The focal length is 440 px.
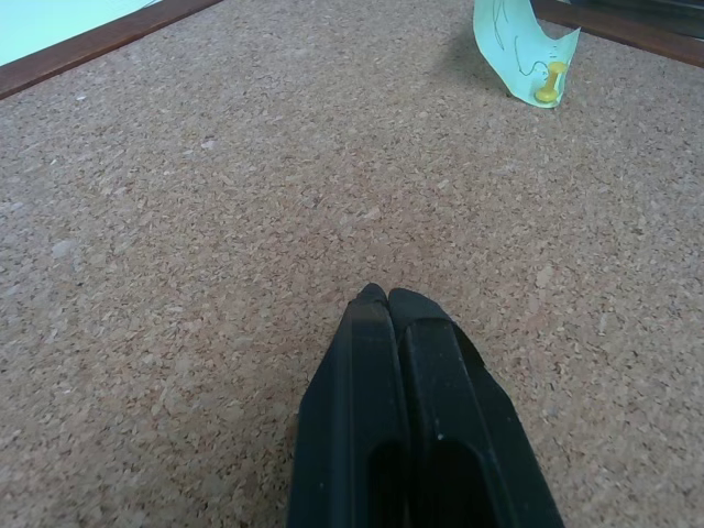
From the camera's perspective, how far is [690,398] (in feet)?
0.307

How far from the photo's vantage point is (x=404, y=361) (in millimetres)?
70

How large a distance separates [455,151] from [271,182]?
0.061m

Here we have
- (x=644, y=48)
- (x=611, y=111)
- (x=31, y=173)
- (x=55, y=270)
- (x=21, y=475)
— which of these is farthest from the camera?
(x=644, y=48)

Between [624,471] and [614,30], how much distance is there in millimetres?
193

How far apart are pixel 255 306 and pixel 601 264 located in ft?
0.299

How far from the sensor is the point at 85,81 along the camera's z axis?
0.163 metres

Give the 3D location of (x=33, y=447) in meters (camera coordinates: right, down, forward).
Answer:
(-0.064, 0.036, 0.086)

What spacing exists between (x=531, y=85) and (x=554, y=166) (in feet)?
0.139

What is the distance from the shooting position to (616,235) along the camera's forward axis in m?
0.121

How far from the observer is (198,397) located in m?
0.092

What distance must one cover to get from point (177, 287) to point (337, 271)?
0.132ft

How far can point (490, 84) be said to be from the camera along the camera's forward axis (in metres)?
0.166

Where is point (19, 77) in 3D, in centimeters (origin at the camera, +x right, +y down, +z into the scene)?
(-12.7, -7.2, 16.2)

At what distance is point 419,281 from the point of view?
0.364 ft

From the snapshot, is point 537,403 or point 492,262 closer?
point 537,403

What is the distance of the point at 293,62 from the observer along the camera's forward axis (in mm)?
173

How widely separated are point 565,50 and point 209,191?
0.475 feet

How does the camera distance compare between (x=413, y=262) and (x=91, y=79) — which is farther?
(x=91, y=79)

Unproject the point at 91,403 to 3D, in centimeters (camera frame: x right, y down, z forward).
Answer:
(-5.5, 2.9, 9.1)

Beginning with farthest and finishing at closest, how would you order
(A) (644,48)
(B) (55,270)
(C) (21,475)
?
1. (A) (644,48)
2. (B) (55,270)
3. (C) (21,475)

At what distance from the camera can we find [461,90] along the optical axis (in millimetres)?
163

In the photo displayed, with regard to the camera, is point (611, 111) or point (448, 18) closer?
point (611, 111)
